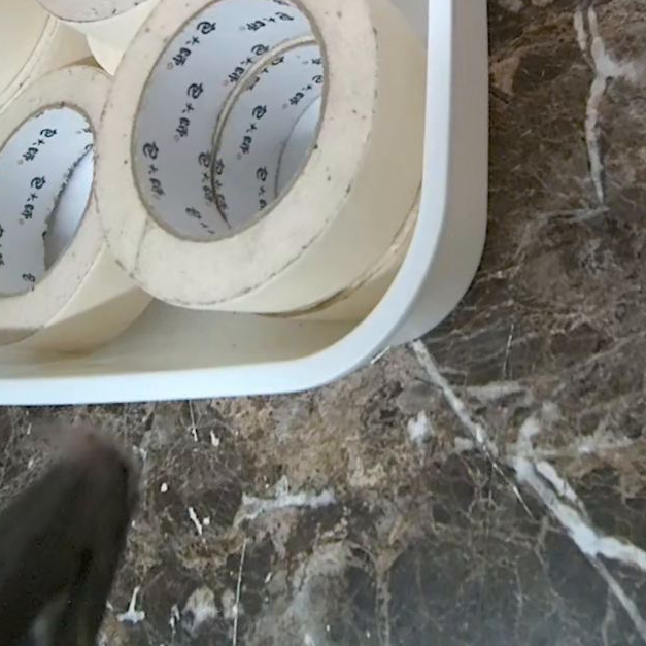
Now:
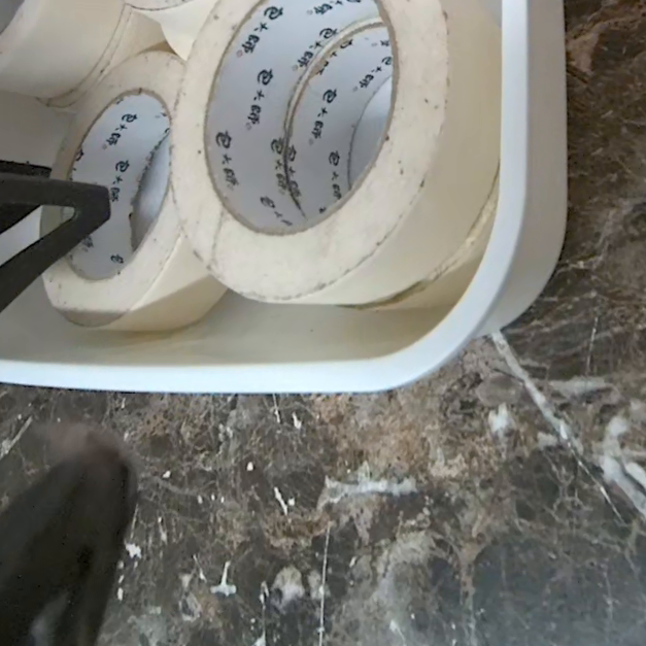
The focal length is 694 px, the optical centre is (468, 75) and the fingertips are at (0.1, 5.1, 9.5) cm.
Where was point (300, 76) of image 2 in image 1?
[230, 91]
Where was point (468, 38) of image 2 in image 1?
[396, 55]
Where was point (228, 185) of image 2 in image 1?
[154, 194]
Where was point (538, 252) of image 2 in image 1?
[457, 259]
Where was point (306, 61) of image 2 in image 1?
[237, 76]
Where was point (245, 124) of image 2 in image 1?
[173, 135]
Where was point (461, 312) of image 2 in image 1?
[381, 313]
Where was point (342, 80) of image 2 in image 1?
[272, 97]
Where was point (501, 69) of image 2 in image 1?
[426, 87]
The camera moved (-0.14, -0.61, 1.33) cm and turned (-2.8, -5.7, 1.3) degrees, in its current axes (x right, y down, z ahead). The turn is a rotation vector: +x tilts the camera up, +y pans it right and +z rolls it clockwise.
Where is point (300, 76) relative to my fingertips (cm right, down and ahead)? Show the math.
Same point in image 1: (230, 91)
Lens distortion: small, but non-square pixels can throw off triangulation
Depth ≈ 26.4 cm
Right of the camera = (x − centre x) × depth ÷ focal length = (300 − 468) × 26.4 ÷ 694 = -6.4 cm
Down from the camera = (y − centre y) × depth ÷ focal length = (76 − 75) × 26.4 ÷ 694 = 0.0 cm
From the fingertips = (right, down, depth) − fingertips = (-6.4, 0.0, 26.4) − (0.1, 5.1, 9.5) = (-6.5, -5.1, 16.9) cm
Is that point where the fingertips would close? no
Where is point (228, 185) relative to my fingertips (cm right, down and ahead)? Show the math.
Same point in image 1: (154, 194)
Lens distortion: small
With the camera's turn undone = (154, 194) rotated by (2.8, 5.7, -1.3) degrees = (238, 161)
Parallax in y = 161 − 185 = -24 px
Pixels from centre = 161 − 75 = 86 px
Depth = (focal length × move down − pixels from centre × move ahead) ÷ parallax = (694 × (-0.61) − 86 × 1.33) ÷ (-24) = (-423.34 − 114.38) ÷ (-24) = -537.72 ÷ (-24) = 22.4 cm
Right of the camera ≈ -7.8 cm
Down from the camera ≈ 3.3 cm
From the fingertips = (right, down, depth) − fingertips = (-7.8, 3.3, 22.4) − (0.1, 5.1, 9.5) = (-7.9, -1.8, 12.9) cm
Is that point where the fingertips would close? no
